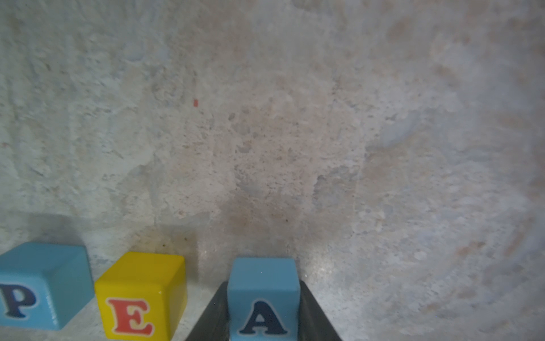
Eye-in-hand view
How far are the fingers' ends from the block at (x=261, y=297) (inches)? 0.9 in
